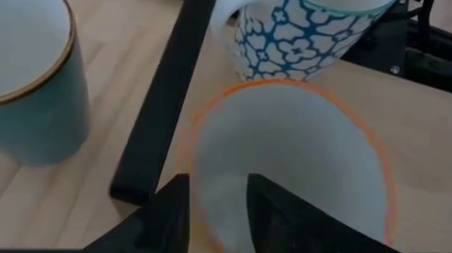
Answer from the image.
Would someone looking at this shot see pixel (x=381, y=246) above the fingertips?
no
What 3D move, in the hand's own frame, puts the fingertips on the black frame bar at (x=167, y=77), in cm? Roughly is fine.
left: 2 cm; up: 4 cm; forward: 1 cm
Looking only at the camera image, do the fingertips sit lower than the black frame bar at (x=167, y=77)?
yes
